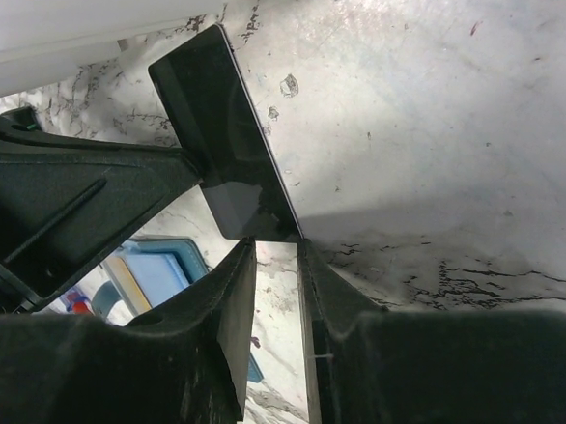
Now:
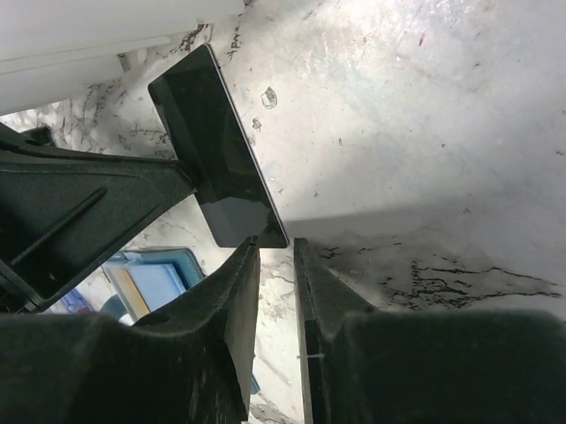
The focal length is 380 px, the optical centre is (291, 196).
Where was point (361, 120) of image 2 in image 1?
[395, 113]
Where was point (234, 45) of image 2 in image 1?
[250, 27]
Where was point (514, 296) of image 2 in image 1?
[552, 300]
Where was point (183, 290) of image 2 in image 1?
[183, 283]
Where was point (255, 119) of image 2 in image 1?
[272, 108]
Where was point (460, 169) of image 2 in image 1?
[504, 170]
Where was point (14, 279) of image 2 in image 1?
[8, 278]
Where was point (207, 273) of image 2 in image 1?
[209, 265]
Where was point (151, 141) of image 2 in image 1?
[150, 127]
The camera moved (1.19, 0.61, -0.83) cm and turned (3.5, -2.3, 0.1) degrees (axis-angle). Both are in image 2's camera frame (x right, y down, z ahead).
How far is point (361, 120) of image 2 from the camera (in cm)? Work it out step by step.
Same point in image 1: (395, 113)
Lens distortion: small
With the camera's turn undone = (395, 113) rotated by (-3.5, 2.3, -0.1) degrees = (410, 136)
Shift in x = 410 - 361 = 49 px
Pixels from centre = 410 - 291 = 119 px
Depth = (focal length * move right - pixels from centre * move ahead) / shift = (380 * 1.19 - 119 * (-0.83)) / 49 = (452.2 - (-98.77)) / 49 = 550.97 / 49 = 11.2 cm
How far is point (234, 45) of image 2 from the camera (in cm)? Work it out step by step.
Same point in image 1: (250, 27)
Lens distortion: small
With the camera's turn undone = (250, 27) rotated by (-3.5, 2.3, -0.1) degrees = (266, 55)
Shift in x = 266 - 234 = 32 px
Pixels from centre = 266 - 291 = -25 px
Depth = (focal length * move right - pixels from centre * move ahead) / shift = (380 * 1.19 - (-25) * (-0.83)) / 32 = (452.2 - 20.75) / 32 = 431.45 / 32 = 13.5 cm
